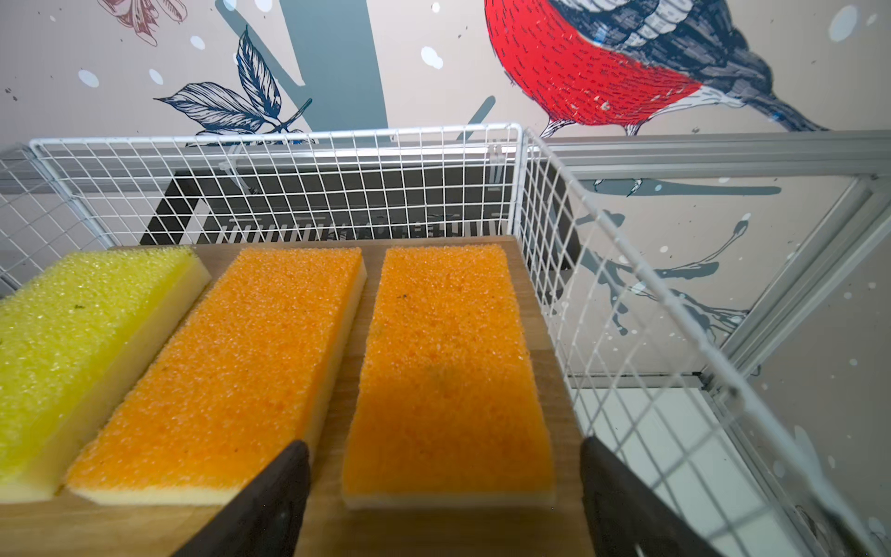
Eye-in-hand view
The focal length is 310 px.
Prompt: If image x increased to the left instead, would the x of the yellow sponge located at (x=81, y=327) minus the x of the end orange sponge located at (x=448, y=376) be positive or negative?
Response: positive

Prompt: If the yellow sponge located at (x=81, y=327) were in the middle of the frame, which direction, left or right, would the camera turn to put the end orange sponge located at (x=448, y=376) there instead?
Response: right

